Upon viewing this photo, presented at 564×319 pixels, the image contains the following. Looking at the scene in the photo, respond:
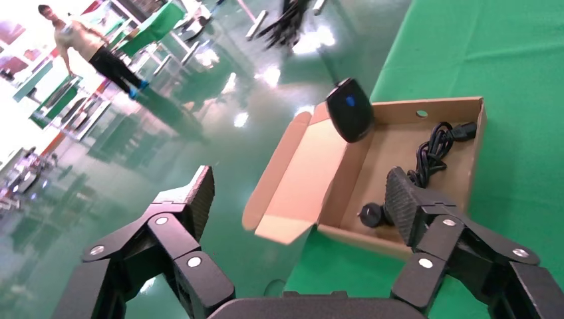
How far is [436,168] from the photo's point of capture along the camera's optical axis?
0.420 m

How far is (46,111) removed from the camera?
3592 millimetres

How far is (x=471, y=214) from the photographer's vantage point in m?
0.390

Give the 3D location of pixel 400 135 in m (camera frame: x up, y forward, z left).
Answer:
(0.049, 0.507, -0.206)

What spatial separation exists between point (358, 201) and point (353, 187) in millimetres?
28

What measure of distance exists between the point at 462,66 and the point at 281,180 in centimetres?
40.7

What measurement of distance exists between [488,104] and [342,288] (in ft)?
1.216

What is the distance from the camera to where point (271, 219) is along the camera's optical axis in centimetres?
57.7

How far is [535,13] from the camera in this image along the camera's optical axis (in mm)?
498

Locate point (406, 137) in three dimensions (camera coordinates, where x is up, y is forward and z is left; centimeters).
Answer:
(4.5, 49.8, -21.4)

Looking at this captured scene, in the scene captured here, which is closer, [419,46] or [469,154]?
[469,154]

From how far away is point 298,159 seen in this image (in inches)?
24.58

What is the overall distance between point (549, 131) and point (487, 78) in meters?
0.138

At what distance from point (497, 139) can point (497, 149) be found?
0.060 feet

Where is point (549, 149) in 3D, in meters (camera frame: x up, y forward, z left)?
(0.018, 0.379, -0.352)

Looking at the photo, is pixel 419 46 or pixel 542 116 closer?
pixel 542 116

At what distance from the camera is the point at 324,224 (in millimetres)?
454

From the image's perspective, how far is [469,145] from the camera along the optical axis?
0.430 meters

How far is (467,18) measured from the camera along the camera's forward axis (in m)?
0.576

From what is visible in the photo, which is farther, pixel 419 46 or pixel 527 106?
pixel 419 46

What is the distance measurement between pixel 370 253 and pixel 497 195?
18.9 cm
